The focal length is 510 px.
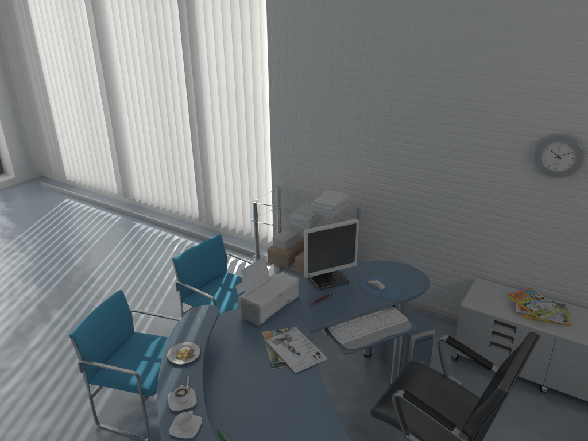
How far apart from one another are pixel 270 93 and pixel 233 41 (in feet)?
1.86

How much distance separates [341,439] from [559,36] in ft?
8.50

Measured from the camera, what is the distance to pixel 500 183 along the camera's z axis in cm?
354

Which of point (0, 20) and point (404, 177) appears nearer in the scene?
point (404, 177)

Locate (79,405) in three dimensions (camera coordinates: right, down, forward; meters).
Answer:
(-1.42, 1.23, 3.37)

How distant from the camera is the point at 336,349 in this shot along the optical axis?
12.6ft

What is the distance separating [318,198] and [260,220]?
59cm

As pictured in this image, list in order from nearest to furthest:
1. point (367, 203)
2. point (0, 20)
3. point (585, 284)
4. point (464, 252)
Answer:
1. point (585, 284)
2. point (464, 252)
3. point (367, 203)
4. point (0, 20)

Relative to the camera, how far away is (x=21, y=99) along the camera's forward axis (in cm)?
657

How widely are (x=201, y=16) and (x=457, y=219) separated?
9.26 feet

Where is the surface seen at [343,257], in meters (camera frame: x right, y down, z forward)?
(0.31, 0.24, 3.24)

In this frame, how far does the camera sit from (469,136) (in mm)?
3535

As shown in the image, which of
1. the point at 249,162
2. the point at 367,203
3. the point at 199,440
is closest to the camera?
the point at 199,440

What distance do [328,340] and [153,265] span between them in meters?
2.01

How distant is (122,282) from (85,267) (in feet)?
1.69

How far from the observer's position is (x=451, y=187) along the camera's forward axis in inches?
148

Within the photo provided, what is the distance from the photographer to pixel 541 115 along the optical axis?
10.6 ft

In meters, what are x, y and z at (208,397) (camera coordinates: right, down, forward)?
(-0.41, 0.84, 2.42)

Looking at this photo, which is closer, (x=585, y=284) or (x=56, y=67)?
(x=585, y=284)

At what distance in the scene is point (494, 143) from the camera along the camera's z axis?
136 inches

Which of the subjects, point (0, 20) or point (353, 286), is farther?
point (0, 20)

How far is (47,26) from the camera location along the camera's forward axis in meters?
5.72

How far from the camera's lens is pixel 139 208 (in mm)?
6196
